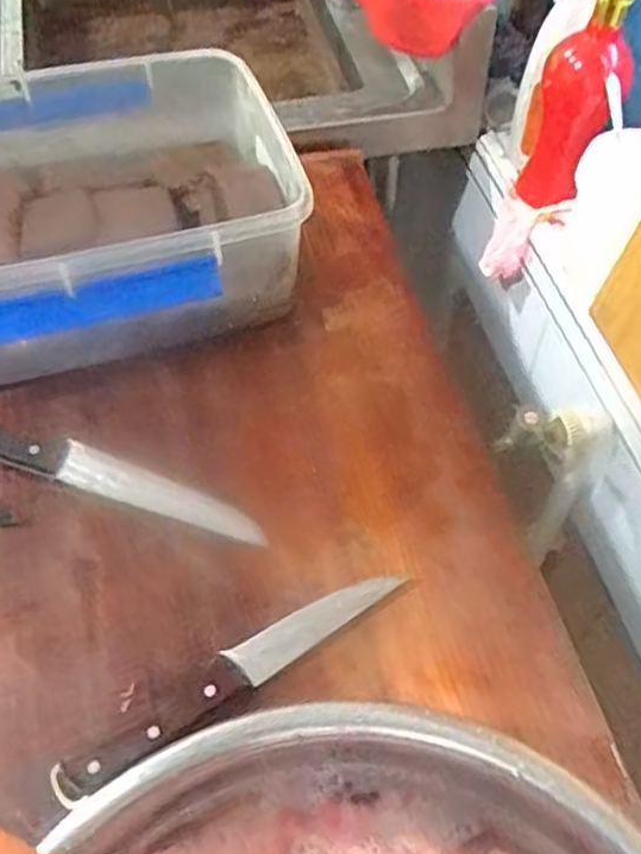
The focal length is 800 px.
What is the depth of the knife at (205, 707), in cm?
55.5
